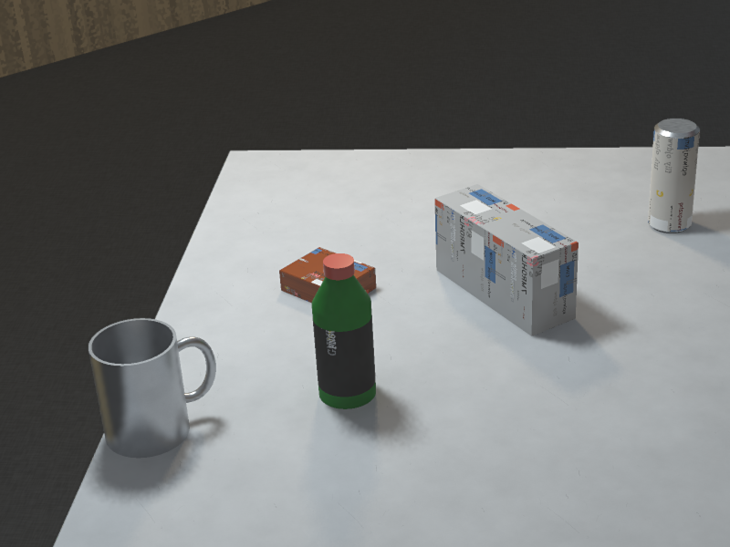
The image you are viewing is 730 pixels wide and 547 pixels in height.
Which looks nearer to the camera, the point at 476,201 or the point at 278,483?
the point at 278,483

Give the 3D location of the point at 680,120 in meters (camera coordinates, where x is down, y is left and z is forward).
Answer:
(-0.184, -0.380, 1.512)

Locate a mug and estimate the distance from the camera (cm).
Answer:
(144, 387), 117.0 cm

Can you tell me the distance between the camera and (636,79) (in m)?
3.902

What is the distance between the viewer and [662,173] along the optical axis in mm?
1510

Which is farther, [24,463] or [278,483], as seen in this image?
[24,463]

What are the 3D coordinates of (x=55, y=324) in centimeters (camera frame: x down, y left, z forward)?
(11.3, 69.1, 280.0)

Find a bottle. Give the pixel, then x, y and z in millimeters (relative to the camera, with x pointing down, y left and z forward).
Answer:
(343, 336), at (62, 21, 1217)

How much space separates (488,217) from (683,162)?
0.887ft

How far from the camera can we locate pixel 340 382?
48.99 inches

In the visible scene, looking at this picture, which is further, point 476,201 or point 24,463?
point 24,463

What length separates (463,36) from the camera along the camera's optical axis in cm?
433.0

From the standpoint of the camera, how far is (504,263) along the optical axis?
136.2 centimetres

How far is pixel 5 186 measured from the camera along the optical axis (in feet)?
11.317

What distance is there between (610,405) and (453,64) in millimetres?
2973

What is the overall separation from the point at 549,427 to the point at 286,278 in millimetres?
386

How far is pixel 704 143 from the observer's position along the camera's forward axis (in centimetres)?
346.4

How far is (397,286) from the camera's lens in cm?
146.7

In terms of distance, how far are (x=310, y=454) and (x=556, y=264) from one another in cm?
34.1
